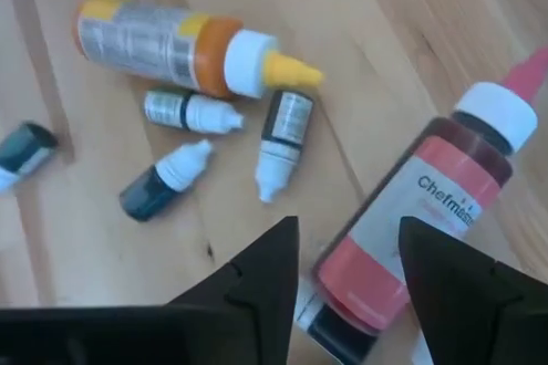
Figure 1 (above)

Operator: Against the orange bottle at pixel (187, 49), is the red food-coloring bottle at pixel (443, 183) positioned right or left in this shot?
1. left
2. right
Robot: 2
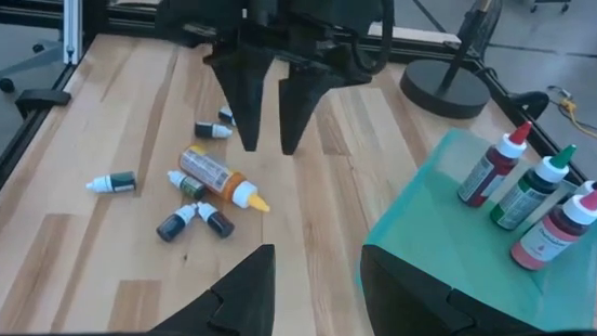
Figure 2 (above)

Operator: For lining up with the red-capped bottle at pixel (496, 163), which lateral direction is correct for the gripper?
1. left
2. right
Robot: 2
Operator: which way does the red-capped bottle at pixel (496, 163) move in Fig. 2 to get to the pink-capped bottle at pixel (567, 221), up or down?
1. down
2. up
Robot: 1
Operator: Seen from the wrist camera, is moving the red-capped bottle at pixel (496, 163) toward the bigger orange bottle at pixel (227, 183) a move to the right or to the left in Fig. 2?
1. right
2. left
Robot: 2
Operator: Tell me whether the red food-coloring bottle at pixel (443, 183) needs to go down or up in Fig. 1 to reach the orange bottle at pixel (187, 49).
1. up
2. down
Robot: 1
